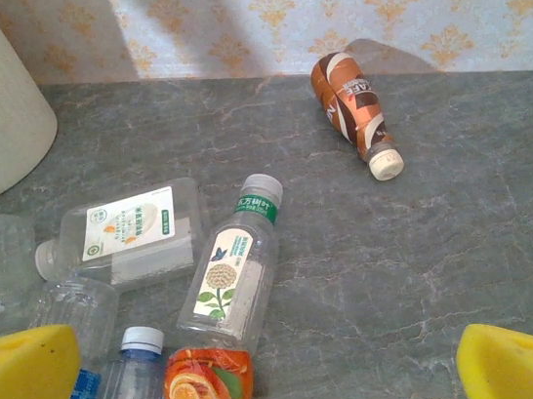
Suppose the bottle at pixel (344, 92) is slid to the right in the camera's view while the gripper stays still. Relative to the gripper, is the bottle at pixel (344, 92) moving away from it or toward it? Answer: Away from it.
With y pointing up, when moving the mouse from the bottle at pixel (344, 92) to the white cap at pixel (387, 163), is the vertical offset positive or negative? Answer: Negative.
